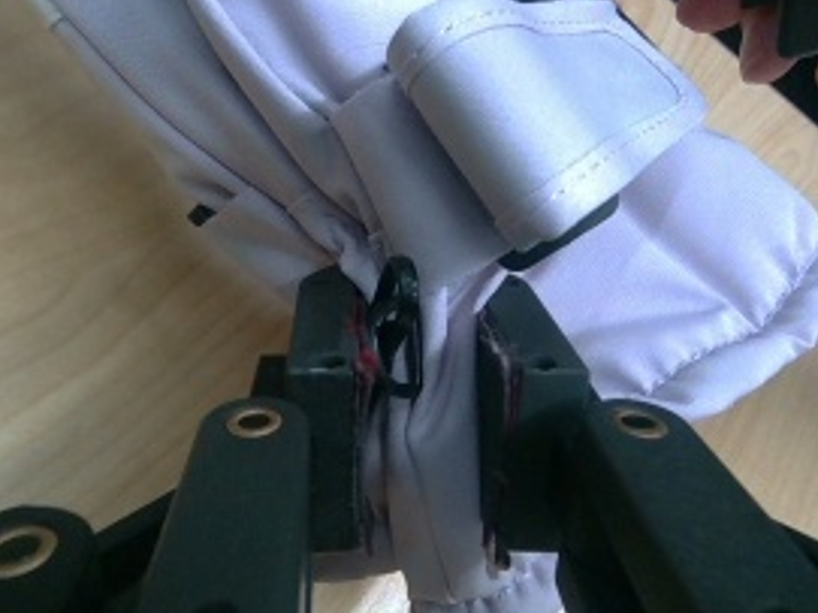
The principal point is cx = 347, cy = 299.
What is the camera-relative position of the black clip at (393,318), in millimeters, with the axes x right, y down, z forward? 6, 3, 90
Roughly where is the glove relative to the camera, in millimeters? Use x right, y down, z forward for the axes and give x, y, z. 5, -25, 89
